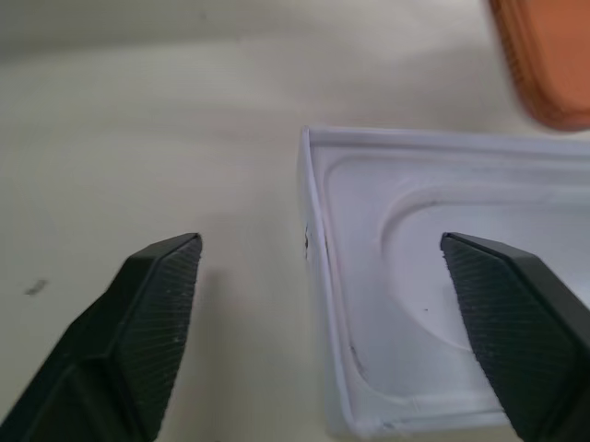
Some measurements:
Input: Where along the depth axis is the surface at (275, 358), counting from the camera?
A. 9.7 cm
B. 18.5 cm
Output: A
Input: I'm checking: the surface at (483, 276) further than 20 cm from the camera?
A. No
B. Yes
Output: A
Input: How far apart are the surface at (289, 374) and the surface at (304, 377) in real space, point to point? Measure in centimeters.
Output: 0.4 cm
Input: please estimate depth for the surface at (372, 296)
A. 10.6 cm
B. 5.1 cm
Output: A
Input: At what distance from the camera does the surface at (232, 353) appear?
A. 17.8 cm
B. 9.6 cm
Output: B
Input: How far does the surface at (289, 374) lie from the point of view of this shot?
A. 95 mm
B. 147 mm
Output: A
